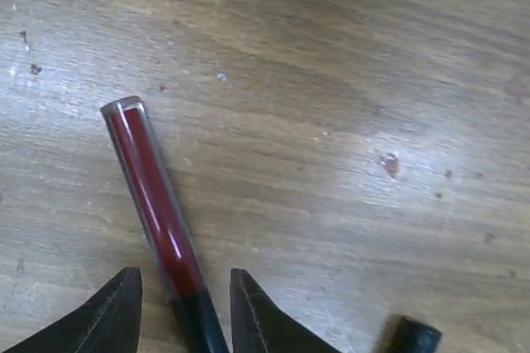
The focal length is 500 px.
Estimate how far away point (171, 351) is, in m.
0.176
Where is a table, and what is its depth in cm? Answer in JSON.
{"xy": [407, 61], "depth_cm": 17.0}
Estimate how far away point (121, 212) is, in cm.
16.8
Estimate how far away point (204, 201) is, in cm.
17.0
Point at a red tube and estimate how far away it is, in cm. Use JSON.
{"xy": [154, 195], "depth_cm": 16.0}
